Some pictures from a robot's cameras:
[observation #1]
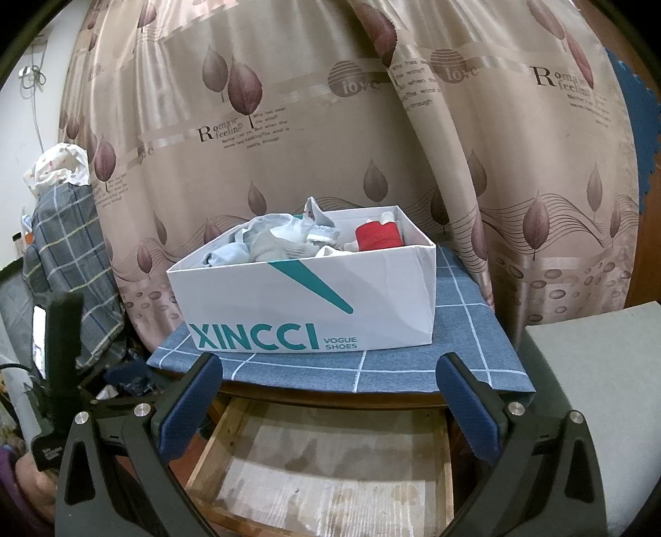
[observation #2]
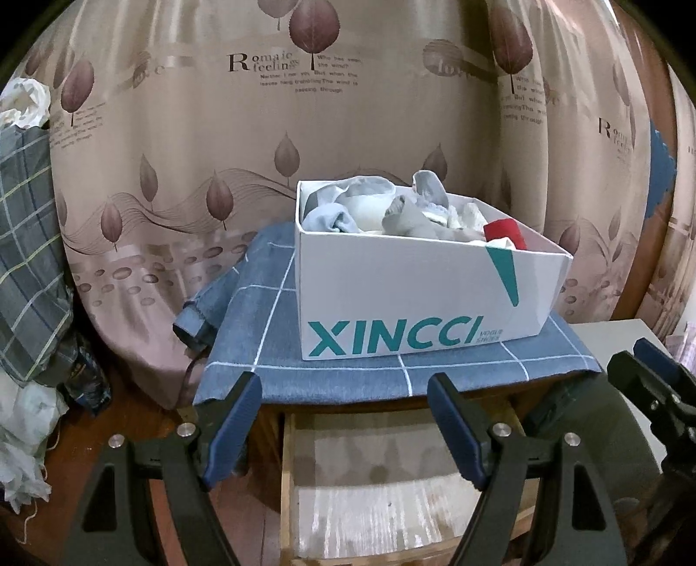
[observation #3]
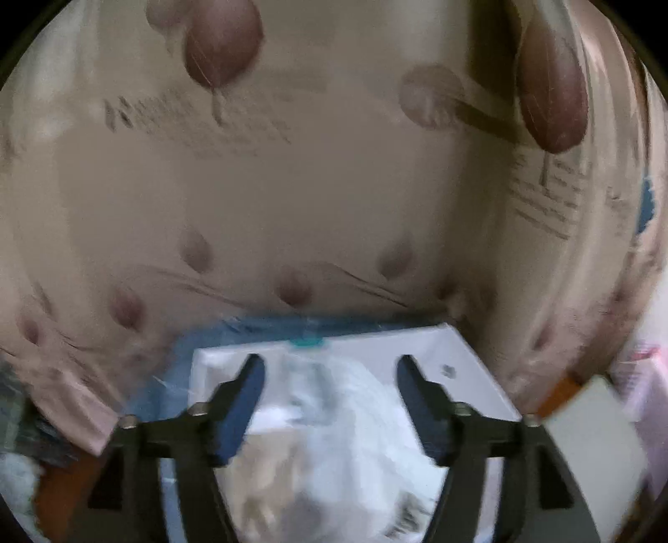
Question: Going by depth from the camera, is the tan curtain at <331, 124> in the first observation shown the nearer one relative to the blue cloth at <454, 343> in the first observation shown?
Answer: no

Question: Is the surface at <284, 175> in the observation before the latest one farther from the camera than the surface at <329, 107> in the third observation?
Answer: yes

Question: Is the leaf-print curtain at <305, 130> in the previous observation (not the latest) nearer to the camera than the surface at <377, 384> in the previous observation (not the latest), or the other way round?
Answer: surface at <377, 384> in the previous observation (not the latest)

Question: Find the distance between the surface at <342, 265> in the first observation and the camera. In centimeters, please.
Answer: 22.2

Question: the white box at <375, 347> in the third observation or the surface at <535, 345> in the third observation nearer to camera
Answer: white box at <375, 347> in the third observation

